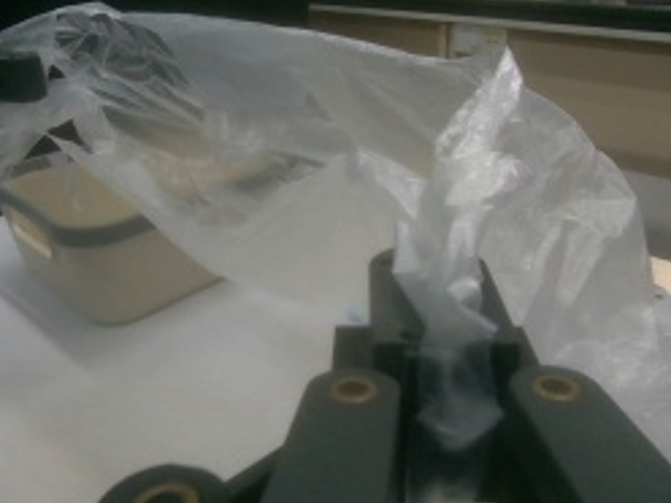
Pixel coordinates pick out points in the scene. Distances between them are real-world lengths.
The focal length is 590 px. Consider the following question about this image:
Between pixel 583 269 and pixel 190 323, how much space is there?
37.0 centimetres

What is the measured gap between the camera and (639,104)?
1515mm

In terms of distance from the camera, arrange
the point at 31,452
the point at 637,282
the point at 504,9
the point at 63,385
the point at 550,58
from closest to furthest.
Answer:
the point at 637,282 → the point at 31,452 → the point at 63,385 → the point at 504,9 → the point at 550,58

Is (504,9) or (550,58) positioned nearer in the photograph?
(504,9)

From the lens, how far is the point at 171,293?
0.476 meters

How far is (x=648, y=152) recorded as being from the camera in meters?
1.553

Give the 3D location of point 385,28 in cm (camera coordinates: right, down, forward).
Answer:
(15.4, -67.4, 177.3)

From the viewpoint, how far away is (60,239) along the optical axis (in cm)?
42.3

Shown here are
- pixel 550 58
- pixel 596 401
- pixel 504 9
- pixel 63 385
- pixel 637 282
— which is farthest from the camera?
pixel 550 58

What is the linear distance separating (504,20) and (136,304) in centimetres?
125.9

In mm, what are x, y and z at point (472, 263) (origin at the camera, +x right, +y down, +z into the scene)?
(22, 2, 91)

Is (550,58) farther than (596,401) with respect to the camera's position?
Yes

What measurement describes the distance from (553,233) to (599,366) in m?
0.030

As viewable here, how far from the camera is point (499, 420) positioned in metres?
0.072

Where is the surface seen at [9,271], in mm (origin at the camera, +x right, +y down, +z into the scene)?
(-287, 18, 536)

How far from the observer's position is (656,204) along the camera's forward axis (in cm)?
217.0

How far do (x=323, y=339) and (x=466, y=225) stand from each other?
34.0 centimetres

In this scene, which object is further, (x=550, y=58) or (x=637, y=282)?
(x=550, y=58)

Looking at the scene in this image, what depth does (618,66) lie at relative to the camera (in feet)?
4.960

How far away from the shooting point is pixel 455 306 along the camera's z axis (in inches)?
3.34

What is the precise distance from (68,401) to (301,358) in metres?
0.151

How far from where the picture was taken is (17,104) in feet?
1.017

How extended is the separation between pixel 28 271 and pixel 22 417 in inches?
7.71
